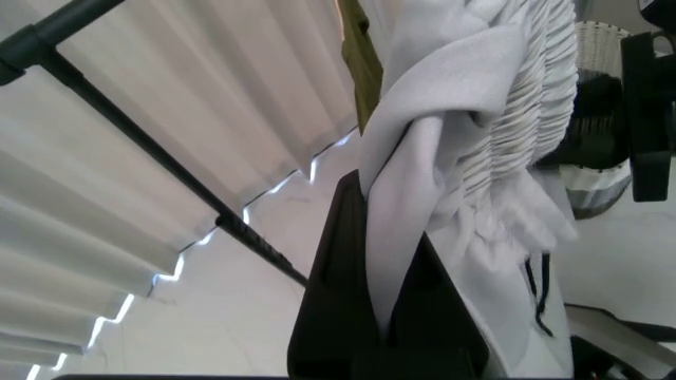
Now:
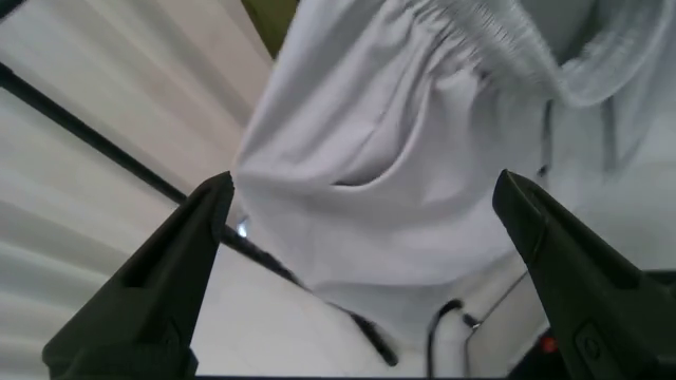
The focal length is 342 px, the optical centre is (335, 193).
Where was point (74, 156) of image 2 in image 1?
[93, 124]
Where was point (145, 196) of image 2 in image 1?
[156, 171]
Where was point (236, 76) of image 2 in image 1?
[263, 66]
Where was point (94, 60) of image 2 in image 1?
[127, 33]
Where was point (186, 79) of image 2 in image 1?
[214, 63]
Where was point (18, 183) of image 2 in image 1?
[34, 143]
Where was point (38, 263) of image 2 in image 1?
[43, 223]
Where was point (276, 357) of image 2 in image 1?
[264, 345]
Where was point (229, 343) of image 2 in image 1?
[219, 324]
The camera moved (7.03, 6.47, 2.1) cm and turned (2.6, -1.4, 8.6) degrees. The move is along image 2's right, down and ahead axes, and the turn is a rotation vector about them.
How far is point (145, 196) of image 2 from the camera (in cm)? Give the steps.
Match in image 1: (156, 171)
Lens distortion: small
Without the rotation = (156, 171) rotated by (-2.6, 1.4, -8.6) degrees = (166, 213)
Parallax in x = 166 - 145 = 21 px
Pixels from centre = 166 - 335 = -169 px
Depth = (focal length × move right - pixels from centre × move ahead) / parallax = (342 × 7.03 - (-169) × 2.1) / 21 = (2404.26 - (-354.9)) / 21 = 2759.16 / 21 = 131.4 cm
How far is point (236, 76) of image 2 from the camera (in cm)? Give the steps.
Match in image 1: (263, 66)
Lens distortion: small
Without the rotation = (263, 66) rotated by (-2.6, 1.4, -8.6) degrees = (256, 95)
Parallax in x = 256 - 236 = 20 px
Pixels from centre = 256 - 335 = -79 px
Depth = (focal length × move right - pixels from centre × move ahead) / parallax = (342 × 7.03 - (-79) × 2.1) / 20 = (2404.26 - (-165.9)) / 20 = 2570.16 / 20 = 128.5 cm
